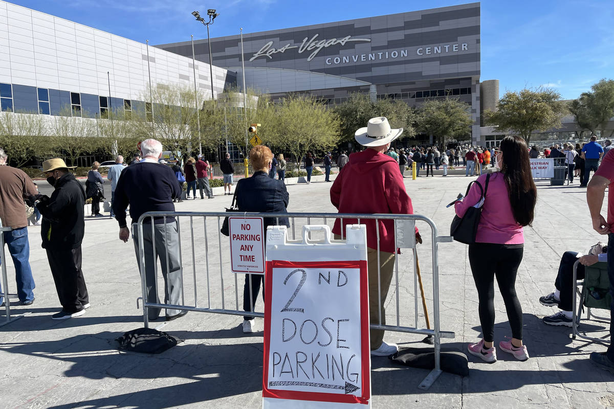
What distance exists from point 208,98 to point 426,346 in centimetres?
5083

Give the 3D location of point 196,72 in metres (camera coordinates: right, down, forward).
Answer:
(-15.03, -18.03, 59.72)

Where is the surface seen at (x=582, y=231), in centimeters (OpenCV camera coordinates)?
(543, 53, 862)

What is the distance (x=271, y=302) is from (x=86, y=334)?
9.07 ft

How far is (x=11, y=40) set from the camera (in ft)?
119

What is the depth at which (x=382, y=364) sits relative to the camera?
365 cm

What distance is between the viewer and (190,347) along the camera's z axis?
13.5ft

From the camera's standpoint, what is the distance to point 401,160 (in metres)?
33.5

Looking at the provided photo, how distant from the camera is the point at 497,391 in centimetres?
314

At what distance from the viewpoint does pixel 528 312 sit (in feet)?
15.2

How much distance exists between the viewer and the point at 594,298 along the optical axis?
12.3ft

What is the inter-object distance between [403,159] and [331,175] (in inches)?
232

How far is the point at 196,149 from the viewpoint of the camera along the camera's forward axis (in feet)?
117

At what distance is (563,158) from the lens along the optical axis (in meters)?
20.4

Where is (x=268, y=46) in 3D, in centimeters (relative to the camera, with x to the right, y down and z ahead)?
(-668, -2730, 7575)

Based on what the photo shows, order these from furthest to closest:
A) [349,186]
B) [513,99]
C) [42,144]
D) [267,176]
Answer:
[513,99] > [42,144] > [267,176] > [349,186]

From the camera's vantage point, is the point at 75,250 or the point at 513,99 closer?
the point at 75,250

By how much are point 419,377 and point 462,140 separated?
231ft

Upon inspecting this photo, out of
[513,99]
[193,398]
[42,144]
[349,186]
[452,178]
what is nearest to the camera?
[193,398]

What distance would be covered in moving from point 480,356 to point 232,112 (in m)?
37.0

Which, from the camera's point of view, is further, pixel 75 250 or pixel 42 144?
pixel 42 144

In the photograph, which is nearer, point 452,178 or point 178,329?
point 178,329

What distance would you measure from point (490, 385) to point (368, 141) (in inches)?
84.2
